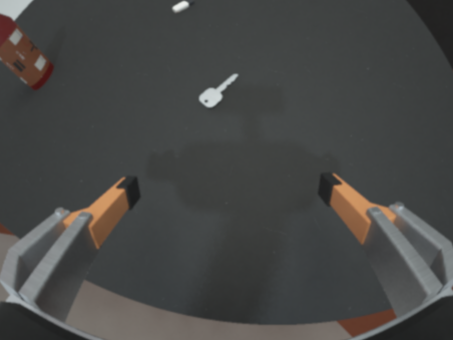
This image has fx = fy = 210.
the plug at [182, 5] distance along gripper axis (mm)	217
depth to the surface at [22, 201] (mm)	190
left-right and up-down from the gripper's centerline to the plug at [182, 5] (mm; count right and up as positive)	(-71, 192)
